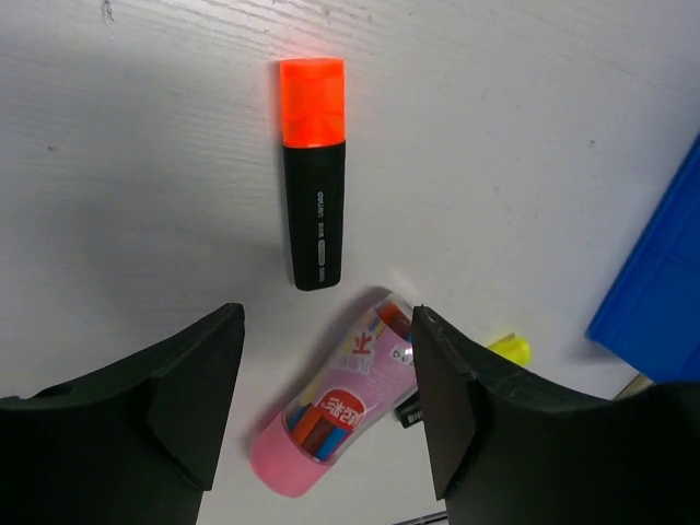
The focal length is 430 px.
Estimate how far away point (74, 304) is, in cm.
18.5
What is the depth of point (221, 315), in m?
0.13
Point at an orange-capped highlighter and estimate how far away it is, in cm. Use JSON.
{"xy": [312, 82], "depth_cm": 16.5}
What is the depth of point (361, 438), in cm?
30.3
